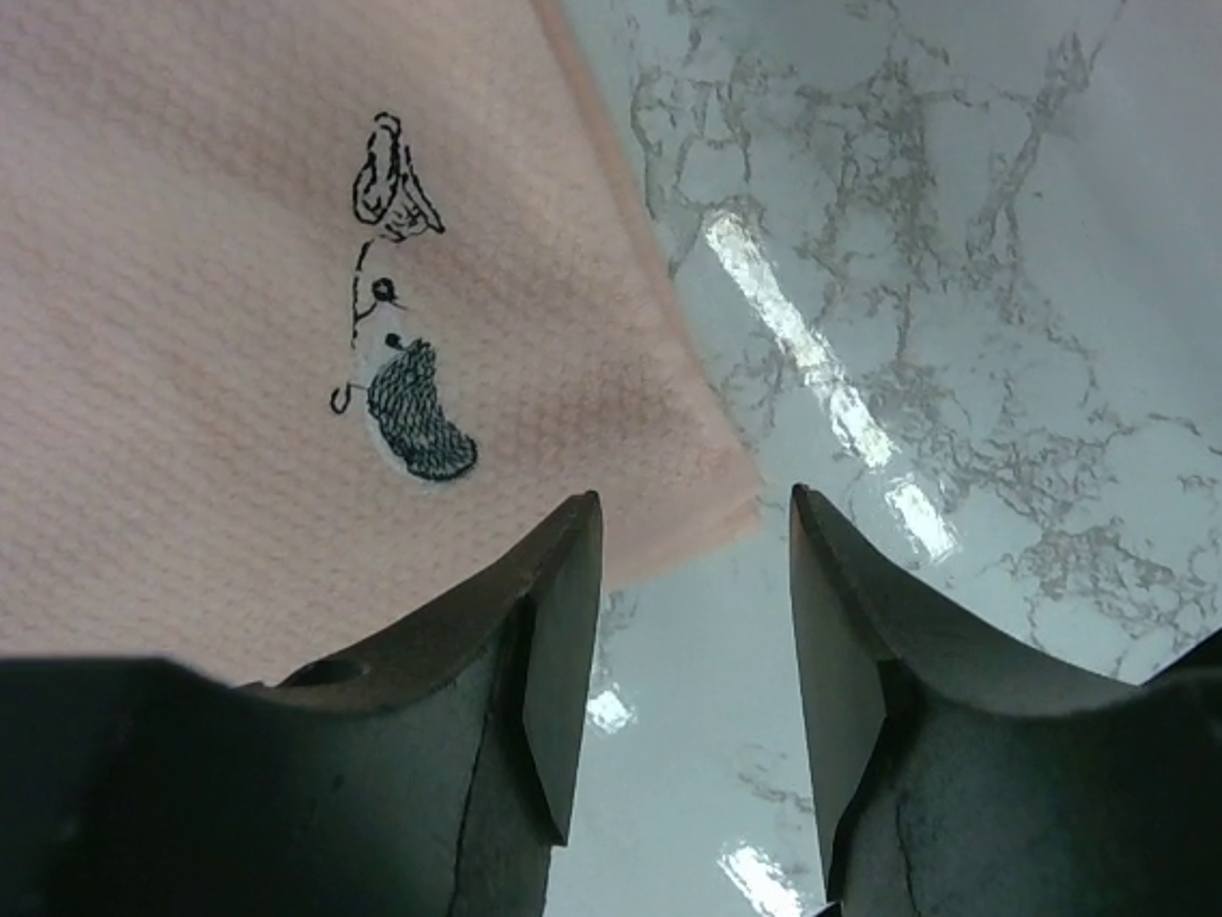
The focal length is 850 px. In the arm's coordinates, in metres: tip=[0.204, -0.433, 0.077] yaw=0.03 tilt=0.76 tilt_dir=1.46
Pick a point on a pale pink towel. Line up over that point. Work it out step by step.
Pale pink towel: pixel (261, 85)
Going straight down, the gripper lands at: (661, 452)
Gap right in the picture ≈ -0.089 m
Gap up in the picture ≈ 0.087 m
Picture right, in the arm's axes = (cos(yaw), sin(yaw)) = (cos(0.03), sin(0.03)) = (1.000, 0.030)
Picture up, in the arm's axes = (-sin(yaw), cos(yaw)) = (-0.030, 1.000)
Move = gap right × picture right + gap up × picture up = -0.089 × (1.000, 0.030) + 0.087 × (-0.030, 1.000) = (-0.092, 0.084) m
New position = tip + move = (0.204, -0.433) + (-0.092, 0.084) = (0.112, -0.349) m
Length of the move = √((-0.092)² + 0.084²) = 0.125 m
Lined up to begin with (within 0.02 m)? 0.125 ≥ 0.02, so no
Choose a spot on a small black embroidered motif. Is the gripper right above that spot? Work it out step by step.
Small black embroidered motif: pixel (390, 196)
Going straight down, the gripper lands at: (661, 452)
Gap right in the picture ≈ -0.062 m
Gap up in the picture ≈ 0.063 m
Picture right, in the arm's axes = (cos(yaw), sin(yaw)) = (cos(0.03), sin(0.03)) = (1.000, 0.030)
Picture up, in the arm's axes = (-sin(yaw), cos(yaw)) = (-0.030, 1.000)
Move = gap right × picture right + gap up × picture up = -0.062 × (1.000, 0.030) + 0.063 × (-0.030, 1.000) = (-0.064, 0.061) m
New position = tip + move = (0.204, -0.433) + (-0.064, 0.061) = (0.140, -0.372) m
Length of the move = √((-0.064)² + 0.061²) = 0.088 m
Lined up (within 0.02 m)? 0.088 ≥ 0.02, so no
